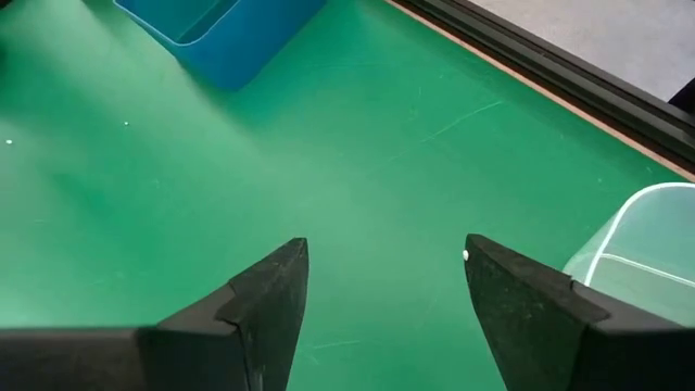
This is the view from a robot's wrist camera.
| measured fingertip distance to the blue basket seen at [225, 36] (mm) | 246 |
